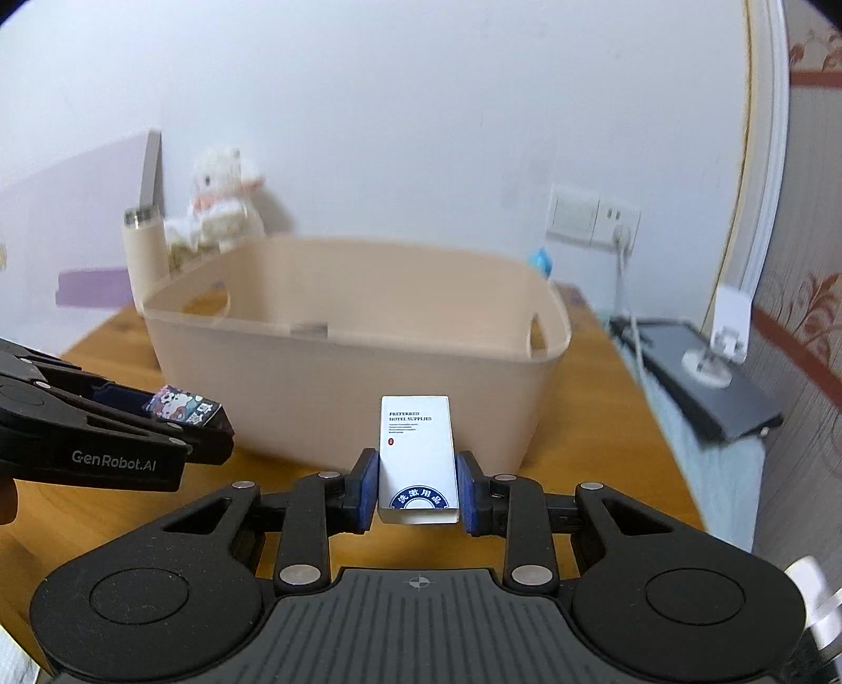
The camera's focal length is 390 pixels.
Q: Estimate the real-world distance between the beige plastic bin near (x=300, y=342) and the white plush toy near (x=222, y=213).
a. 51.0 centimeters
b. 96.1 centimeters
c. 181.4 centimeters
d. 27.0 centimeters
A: a.
